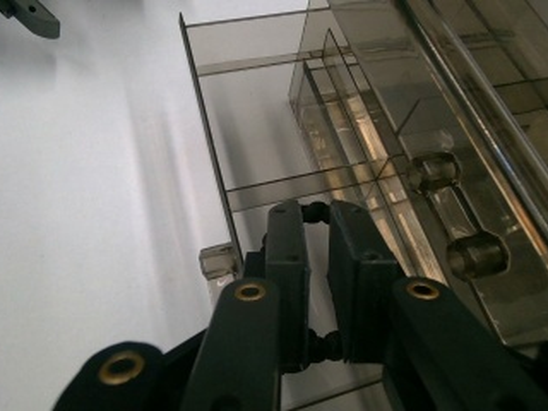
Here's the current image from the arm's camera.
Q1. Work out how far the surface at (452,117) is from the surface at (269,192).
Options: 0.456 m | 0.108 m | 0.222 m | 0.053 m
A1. 0.108 m

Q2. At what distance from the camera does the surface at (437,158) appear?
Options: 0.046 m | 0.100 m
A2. 0.100 m

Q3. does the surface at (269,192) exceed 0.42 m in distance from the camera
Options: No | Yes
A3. No

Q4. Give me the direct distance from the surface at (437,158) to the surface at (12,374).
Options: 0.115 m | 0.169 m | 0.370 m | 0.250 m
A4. 0.169 m

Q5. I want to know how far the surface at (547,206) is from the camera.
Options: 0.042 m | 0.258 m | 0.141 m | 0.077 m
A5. 0.077 m

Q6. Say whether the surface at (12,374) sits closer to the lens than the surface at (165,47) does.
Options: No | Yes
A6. Yes

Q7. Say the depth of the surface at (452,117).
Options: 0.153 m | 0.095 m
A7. 0.095 m

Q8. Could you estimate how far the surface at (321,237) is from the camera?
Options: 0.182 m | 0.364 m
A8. 0.182 m

